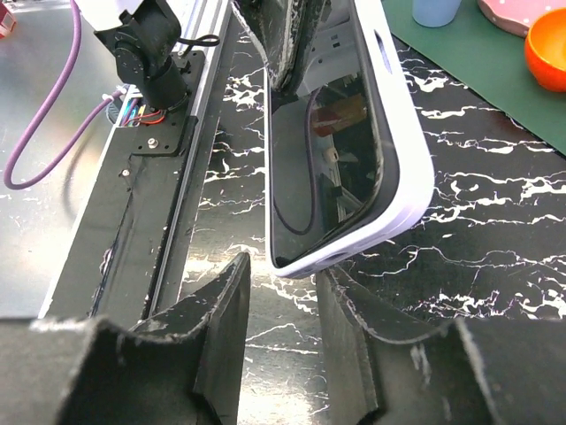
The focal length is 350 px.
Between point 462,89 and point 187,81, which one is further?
point 187,81

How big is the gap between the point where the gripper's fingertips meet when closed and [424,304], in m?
0.248

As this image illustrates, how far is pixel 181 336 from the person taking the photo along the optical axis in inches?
2.59

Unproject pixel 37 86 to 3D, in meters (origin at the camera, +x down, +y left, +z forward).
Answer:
(-0.220, 0.422, 0.581)

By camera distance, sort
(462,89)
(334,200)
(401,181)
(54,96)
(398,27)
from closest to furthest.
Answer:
(401,181)
(334,200)
(54,96)
(462,89)
(398,27)

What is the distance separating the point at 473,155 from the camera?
408 mm

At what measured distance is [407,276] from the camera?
35.8 centimetres

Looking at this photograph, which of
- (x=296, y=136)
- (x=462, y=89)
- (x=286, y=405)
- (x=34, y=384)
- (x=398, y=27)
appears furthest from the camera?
(x=398, y=27)

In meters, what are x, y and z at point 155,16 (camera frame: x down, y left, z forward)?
(-0.229, 0.151, 0.393)

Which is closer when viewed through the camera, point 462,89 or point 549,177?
point 549,177

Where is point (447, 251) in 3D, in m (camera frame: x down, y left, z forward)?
(0.037, -0.169, 0.363)

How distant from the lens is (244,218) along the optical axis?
0.416m

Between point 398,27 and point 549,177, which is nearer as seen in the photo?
point 549,177

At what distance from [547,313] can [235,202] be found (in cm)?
34.4

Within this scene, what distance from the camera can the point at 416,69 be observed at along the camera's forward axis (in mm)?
478

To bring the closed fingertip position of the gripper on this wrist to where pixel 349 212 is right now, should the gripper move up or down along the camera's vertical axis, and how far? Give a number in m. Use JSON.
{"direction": "up", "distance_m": 0.021}

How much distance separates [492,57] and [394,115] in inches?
19.22

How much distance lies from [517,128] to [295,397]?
397 mm

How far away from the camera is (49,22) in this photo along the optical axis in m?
0.661

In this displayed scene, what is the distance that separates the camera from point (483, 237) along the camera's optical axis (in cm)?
36.4

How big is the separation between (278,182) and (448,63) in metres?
0.443

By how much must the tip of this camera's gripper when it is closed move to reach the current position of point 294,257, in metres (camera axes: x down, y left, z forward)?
(-0.005, -0.004, -0.027)

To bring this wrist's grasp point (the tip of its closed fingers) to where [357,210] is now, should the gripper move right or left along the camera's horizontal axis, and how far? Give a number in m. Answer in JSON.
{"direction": "right", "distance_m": 0.021}

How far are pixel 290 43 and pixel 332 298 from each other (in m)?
0.110

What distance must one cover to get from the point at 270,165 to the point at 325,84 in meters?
0.040

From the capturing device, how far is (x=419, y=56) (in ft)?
1.601

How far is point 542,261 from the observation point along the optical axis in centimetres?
34.5
